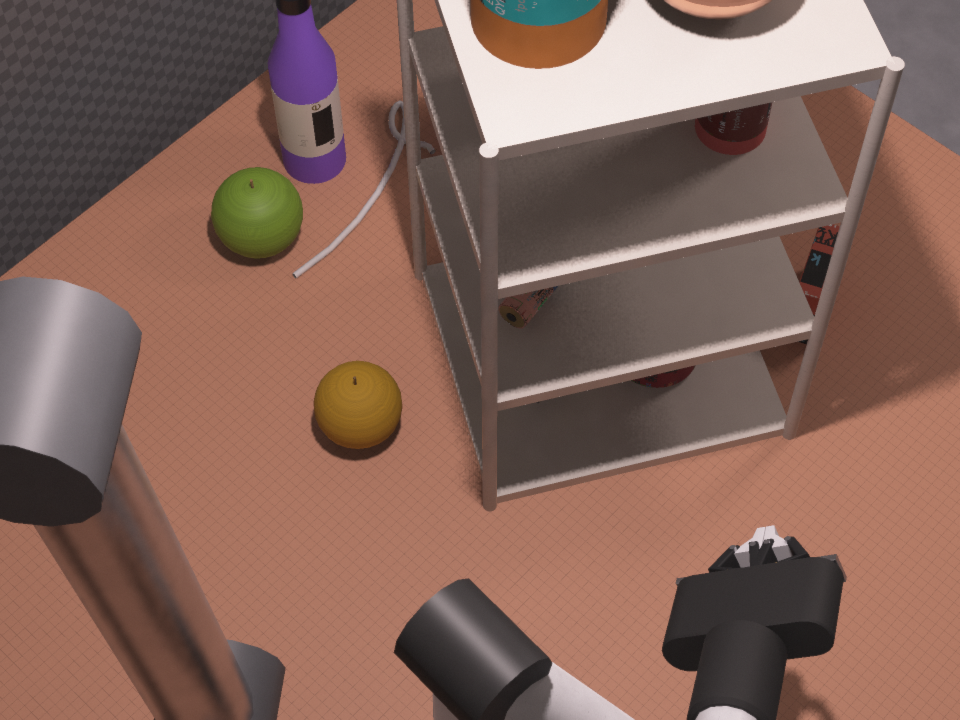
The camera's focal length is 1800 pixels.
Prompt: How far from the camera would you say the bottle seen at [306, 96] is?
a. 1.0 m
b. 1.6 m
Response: b. 1.6 m

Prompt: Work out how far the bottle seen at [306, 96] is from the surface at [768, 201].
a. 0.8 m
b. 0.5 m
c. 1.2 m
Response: b. 0.5 m

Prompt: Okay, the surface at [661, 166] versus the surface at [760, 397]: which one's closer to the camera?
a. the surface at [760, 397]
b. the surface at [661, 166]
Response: b. the surface at [661, 166]

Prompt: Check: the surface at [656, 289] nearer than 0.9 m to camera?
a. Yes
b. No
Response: b. No

